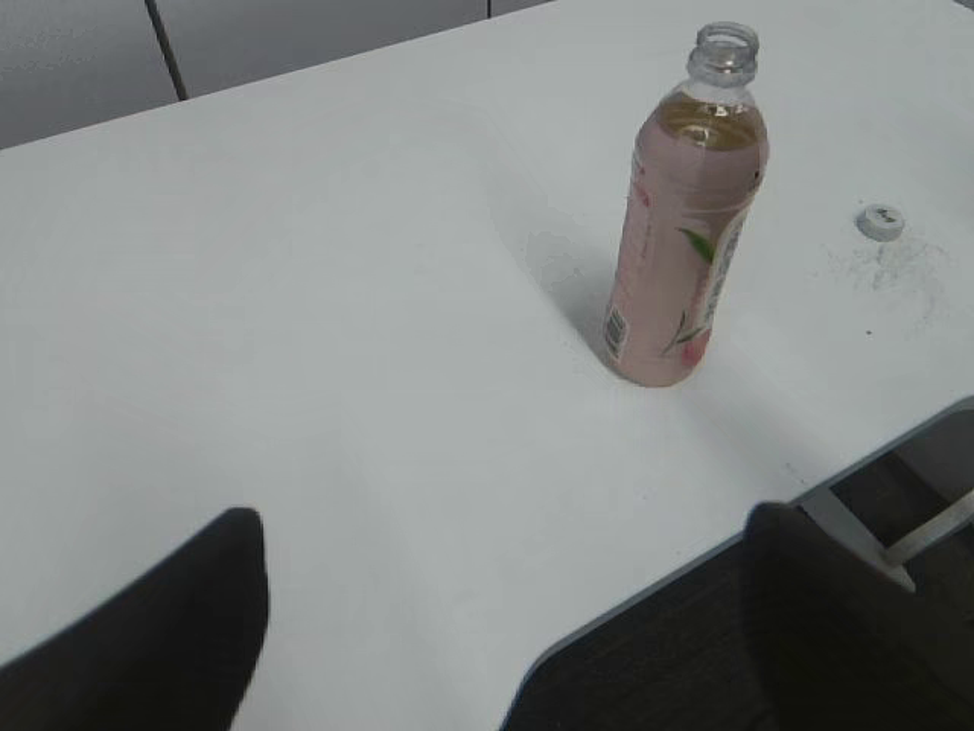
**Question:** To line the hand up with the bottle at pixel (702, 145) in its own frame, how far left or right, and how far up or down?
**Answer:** right: 9.1 centimeters and up: 3.7 centimeters

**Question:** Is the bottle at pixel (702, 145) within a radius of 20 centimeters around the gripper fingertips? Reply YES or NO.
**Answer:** NO

